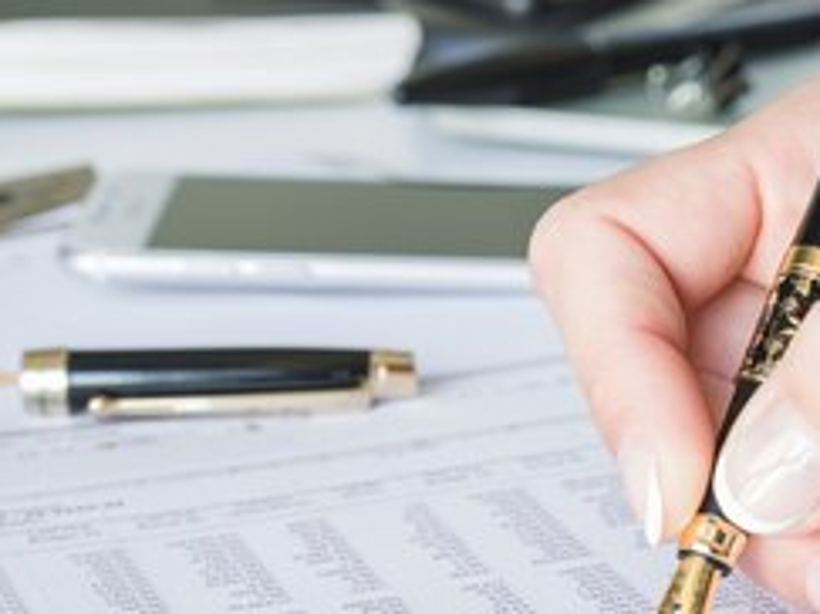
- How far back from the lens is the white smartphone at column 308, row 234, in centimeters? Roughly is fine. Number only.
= 79
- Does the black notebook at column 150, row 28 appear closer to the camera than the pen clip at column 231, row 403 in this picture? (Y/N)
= N
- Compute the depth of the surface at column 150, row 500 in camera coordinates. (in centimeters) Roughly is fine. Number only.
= 67
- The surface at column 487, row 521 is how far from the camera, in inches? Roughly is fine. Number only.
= 26
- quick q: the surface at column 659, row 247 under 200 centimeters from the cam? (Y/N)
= Y
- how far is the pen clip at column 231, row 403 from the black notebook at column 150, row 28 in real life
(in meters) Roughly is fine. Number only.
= 0.23
